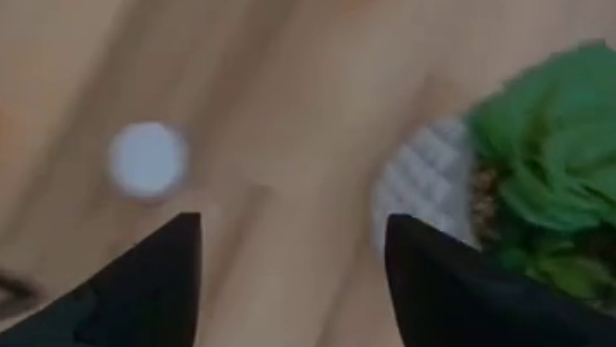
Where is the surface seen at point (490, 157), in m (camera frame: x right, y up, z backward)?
(0.086, 0.008, -0.275)

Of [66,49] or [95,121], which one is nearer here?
[66,49]

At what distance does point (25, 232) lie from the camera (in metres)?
0.340

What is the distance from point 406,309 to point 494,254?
19.0 centimetres

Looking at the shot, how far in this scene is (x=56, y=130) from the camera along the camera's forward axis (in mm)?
215

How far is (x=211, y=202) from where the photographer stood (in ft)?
1.224

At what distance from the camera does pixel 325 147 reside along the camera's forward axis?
1.311 ft

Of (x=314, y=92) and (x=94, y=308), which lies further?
(x=314, y=92)

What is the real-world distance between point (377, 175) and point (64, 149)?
0.216 metres

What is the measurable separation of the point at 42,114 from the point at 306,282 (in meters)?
0.220

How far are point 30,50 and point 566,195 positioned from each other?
236mm

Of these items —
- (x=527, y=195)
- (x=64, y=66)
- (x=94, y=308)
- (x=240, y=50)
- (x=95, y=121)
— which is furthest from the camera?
(x=240, y=50)

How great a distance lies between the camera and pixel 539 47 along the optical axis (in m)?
0.457

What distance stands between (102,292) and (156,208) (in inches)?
11.90

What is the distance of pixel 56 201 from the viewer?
0.348 m

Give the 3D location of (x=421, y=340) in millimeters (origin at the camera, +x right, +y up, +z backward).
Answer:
(18, -27, -94)

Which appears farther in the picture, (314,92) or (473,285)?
(314,92)

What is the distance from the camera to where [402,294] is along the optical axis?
0.100 meters

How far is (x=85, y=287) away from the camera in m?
0.071

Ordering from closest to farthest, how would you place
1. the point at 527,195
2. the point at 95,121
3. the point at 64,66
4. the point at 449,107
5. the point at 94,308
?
1. the point at 94,308
2. the point at 64,66
3. the point at 527,195
4. the point at 95,121
5. the point at 449,107

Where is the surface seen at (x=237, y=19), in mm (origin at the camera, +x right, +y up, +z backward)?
(-52, 111, -398)

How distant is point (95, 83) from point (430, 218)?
0.763 ft

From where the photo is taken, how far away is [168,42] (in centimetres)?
38.2
